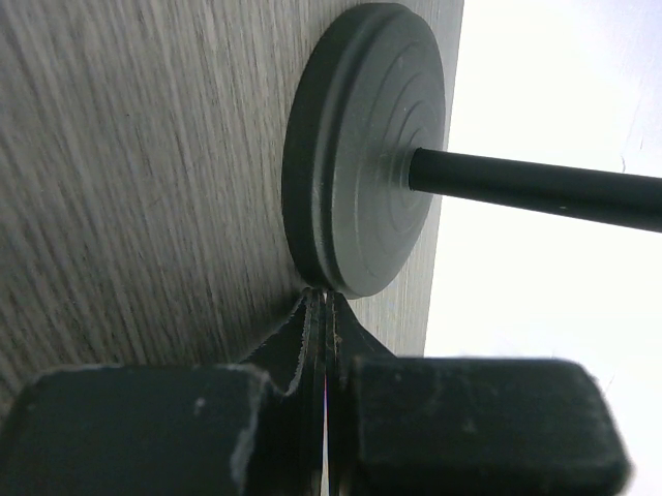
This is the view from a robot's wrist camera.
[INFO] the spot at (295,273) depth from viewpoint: 0.140 m
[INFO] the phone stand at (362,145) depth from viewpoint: 0.131 m
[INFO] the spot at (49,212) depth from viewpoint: 0.067 m
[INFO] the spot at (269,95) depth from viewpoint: 0.108 m
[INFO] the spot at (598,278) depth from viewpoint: 0.313 m
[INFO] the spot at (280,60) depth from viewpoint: 0.109 m
